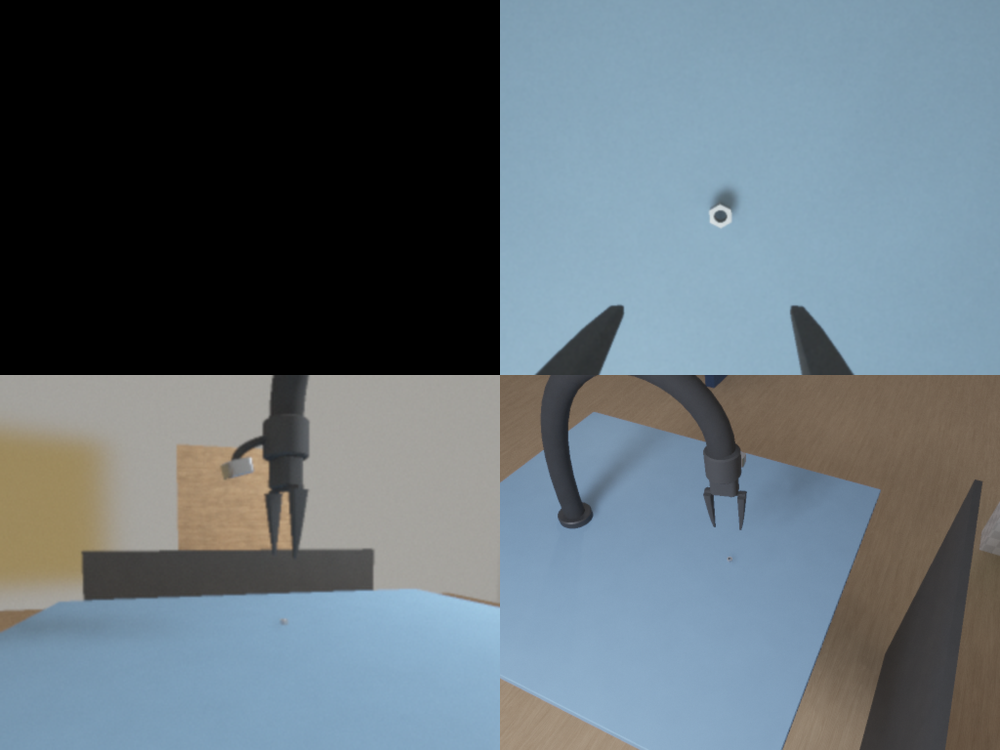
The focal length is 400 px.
(1) How far is it from the spot at pixel (659, 63) over to the nut at (716, 219)? No need to be exact. Tell me briefly.
Solution: Just about 9 cm.
(2) depth of the nut at (716, 219)
No need to be exact. Tell me briefly.
Solution: Its depth is about 24 cm.
(3) Where along the depth axis is the spot at pixel (859, 111), counting from the camera? No need to be exact. Tell me briefly.
Solution: The spot at pixel (859, 111) sits about 23 cm away.
(4) What distance is the spot at pixel (655, 200) from the camera at? No need to be exact. Tell me briefly.
Solution: Maybe 24 cm.
